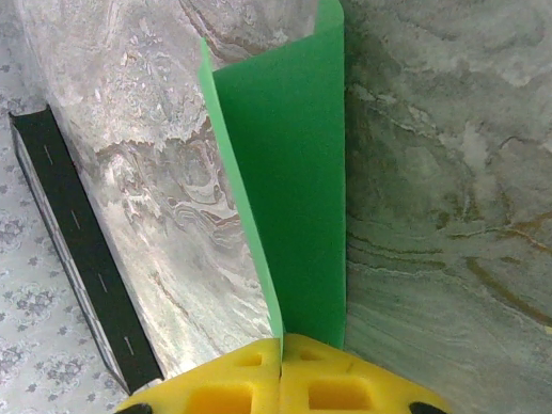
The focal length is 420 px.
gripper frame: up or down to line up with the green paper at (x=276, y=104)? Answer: up
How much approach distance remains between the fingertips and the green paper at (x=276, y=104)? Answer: 3.1 cm
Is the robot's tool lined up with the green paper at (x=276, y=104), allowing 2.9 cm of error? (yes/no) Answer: no
